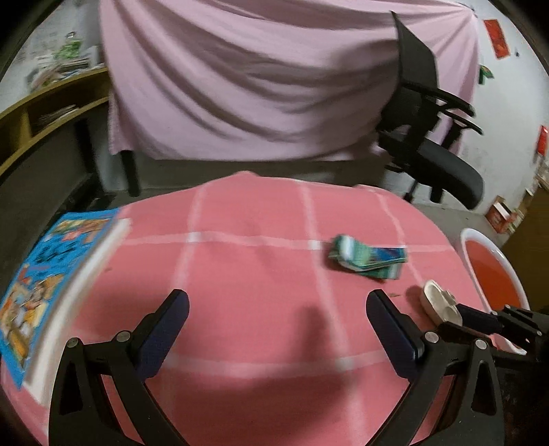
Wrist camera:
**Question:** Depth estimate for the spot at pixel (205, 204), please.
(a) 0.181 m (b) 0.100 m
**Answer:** a

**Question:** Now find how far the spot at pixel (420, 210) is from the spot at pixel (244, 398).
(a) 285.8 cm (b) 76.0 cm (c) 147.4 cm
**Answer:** c

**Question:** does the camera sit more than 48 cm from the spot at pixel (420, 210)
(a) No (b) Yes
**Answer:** b

